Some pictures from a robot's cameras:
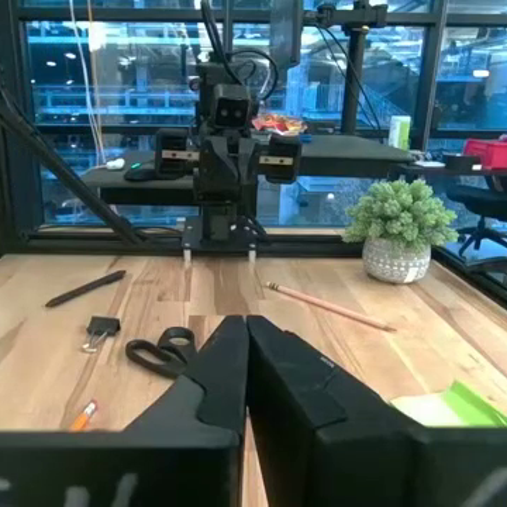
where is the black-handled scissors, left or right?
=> Left.
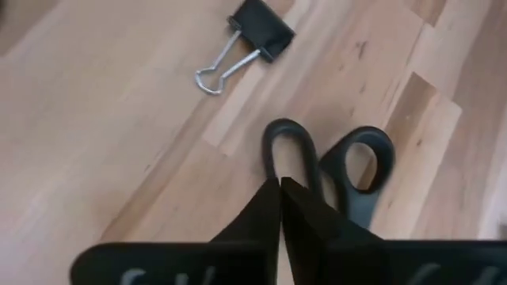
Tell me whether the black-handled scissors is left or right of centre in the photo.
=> Right.
